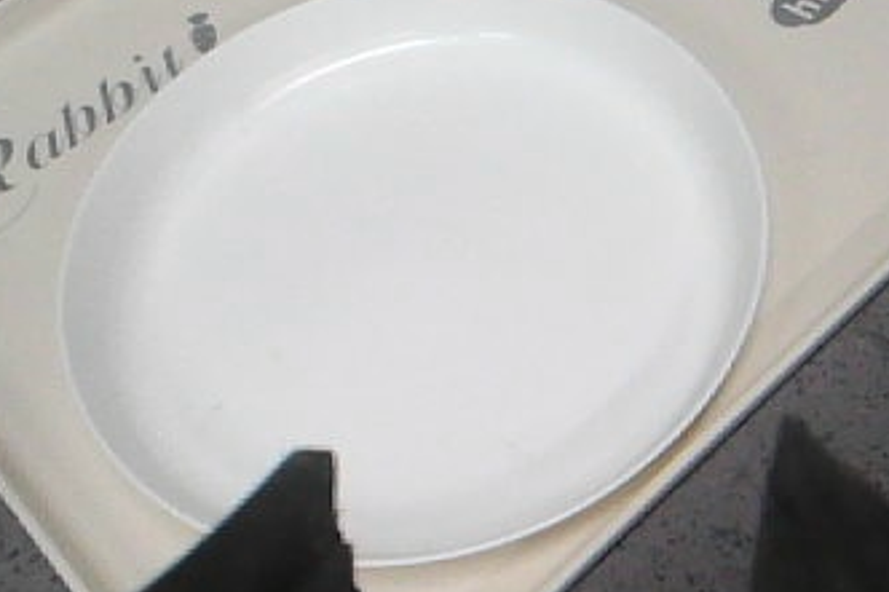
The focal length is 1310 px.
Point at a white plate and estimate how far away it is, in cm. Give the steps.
Position in the image: (437, 234)
Endpoints: (68, 356), (762, 182)
Apparent span = sqrt((762 - 68)^2 + (356 - 182)^2) = 715 px
True span: about 18.3 cm
Depth = focal length * true span / apparent span = 1310 * 18.3 / 715 = 33.5 cm
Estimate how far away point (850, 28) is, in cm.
39.1
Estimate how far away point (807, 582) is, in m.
0.11
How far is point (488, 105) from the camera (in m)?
0.39
